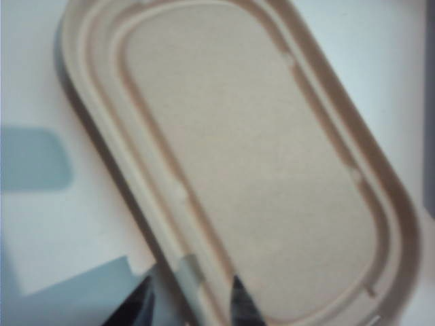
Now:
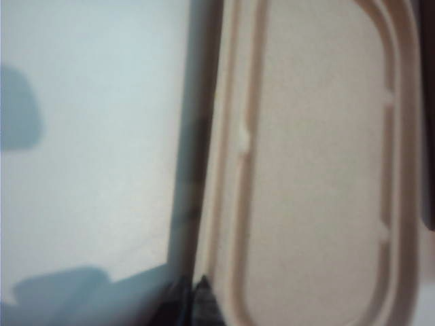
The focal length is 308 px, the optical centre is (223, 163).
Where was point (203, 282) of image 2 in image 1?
on the gripper
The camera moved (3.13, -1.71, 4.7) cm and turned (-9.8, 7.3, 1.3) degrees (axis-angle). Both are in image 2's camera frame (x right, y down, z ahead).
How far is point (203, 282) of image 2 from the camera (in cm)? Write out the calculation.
Match in image 1: it moves with the camera, so can't triangulate
Depth ≈ 9.0 cm
